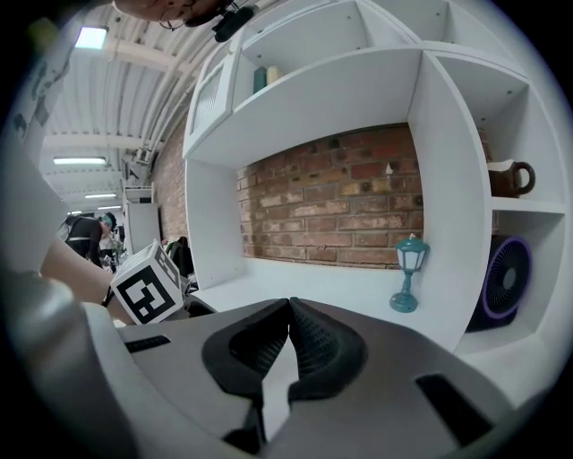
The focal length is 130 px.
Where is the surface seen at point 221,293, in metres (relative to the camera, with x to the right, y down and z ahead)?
(-0.255, 0.242, 0.462)

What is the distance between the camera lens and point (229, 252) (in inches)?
23.81

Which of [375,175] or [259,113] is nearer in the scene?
[259,113]

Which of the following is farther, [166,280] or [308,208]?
[308,208]

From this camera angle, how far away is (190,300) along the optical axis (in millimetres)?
194

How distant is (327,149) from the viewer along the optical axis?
0.472m

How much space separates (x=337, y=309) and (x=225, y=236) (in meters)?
0.599

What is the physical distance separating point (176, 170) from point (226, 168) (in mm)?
1395

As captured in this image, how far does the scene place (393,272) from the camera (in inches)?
13.00

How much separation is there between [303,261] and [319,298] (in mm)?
199

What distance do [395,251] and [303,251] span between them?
35.6 centimetres

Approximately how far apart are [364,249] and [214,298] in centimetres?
57.1

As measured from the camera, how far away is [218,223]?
0.561 metres

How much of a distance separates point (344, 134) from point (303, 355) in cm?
60.9

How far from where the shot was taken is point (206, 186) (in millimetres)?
506

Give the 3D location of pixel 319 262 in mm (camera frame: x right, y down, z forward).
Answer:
(127, 131, 543)

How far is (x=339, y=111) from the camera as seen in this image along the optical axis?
0.274 m

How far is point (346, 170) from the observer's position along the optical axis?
17.70 inches

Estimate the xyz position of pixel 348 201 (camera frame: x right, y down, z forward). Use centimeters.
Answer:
(21.8, -10.5, 46.0)

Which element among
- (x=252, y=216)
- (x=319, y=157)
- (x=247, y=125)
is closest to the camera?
(x=247, y=125)

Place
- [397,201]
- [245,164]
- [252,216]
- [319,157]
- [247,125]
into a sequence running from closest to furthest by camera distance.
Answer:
[247,125] < [397,201] < [319,157] < [245,164] < [252,216]

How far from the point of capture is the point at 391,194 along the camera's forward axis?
38.4cm
